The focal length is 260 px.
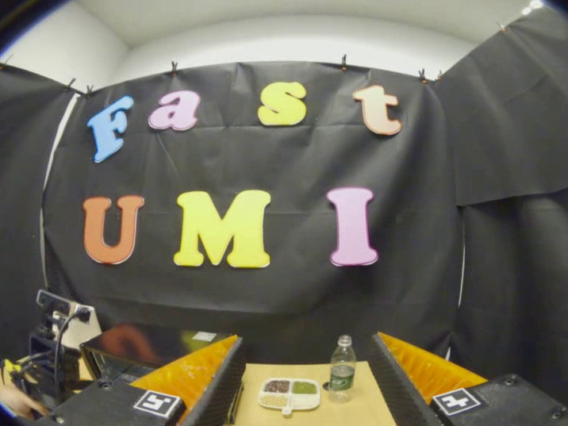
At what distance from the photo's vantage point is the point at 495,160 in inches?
26.60

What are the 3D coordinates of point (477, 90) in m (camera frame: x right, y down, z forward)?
(0.773, -0.614, 0.708)

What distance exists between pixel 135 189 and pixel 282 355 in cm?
92.3

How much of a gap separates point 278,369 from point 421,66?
1.855 meters

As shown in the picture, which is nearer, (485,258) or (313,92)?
(485,258)

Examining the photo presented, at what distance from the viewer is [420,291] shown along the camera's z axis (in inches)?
32.97

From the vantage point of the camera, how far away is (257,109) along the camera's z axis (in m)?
0.981

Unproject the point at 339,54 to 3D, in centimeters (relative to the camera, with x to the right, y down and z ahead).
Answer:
(27.9, -99.8, 112.6)

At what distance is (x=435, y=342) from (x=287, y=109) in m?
1.250

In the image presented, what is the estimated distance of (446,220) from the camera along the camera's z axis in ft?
2.915

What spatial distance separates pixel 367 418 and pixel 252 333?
52.7 centimetres

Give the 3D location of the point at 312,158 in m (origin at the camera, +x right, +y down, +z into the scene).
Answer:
(0.103, -0.235, 0.945)

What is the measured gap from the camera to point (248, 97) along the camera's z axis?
0.990 meters

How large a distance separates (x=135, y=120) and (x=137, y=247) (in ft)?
2.102

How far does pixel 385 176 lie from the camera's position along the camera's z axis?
35.80 inches

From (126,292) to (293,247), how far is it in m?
0.704

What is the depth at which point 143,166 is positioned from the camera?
3.053 ft

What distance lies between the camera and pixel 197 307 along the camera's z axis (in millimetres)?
839

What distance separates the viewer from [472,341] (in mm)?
676
